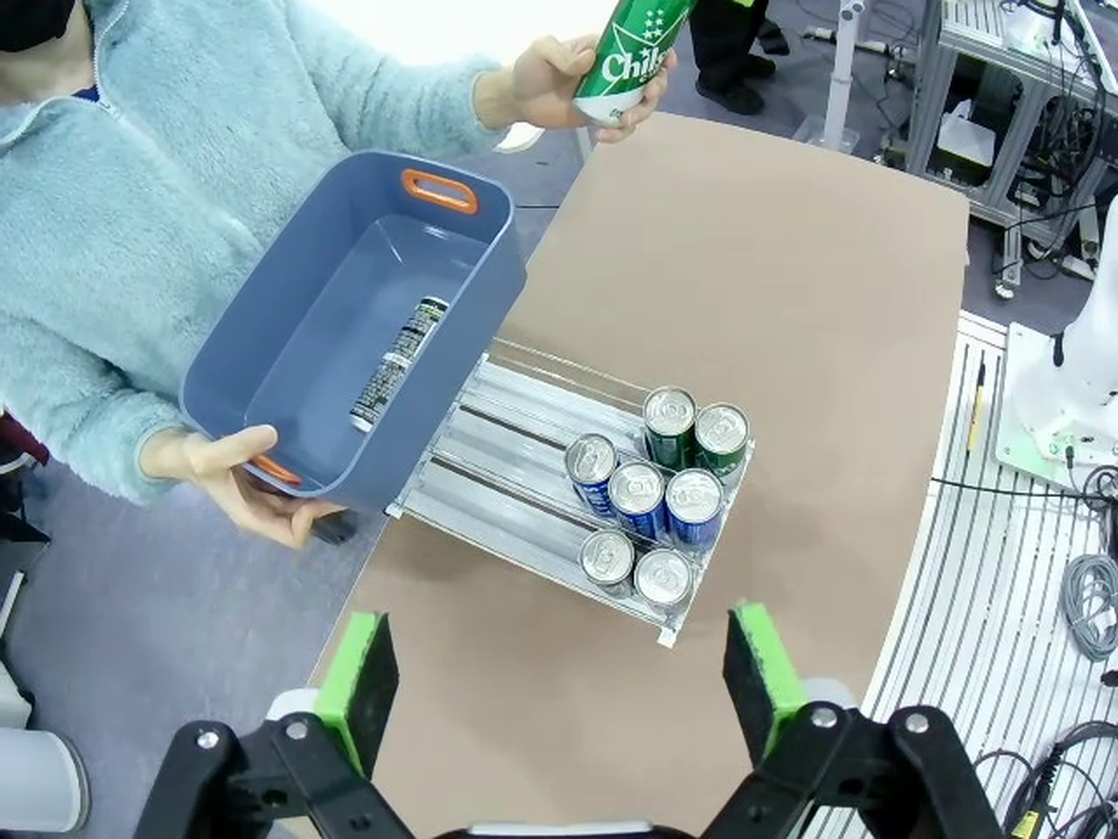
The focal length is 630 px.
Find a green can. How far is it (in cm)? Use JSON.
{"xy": [641, 30], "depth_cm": 40.1}
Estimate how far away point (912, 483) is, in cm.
65.4
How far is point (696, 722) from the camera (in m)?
0.603
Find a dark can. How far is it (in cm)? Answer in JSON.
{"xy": [591, 455], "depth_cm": 59.4}
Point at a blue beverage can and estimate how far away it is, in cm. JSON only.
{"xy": [638, 481], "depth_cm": 57.3}
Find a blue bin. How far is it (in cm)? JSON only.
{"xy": [393, 231], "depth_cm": 58.5}
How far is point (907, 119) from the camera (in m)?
1.992
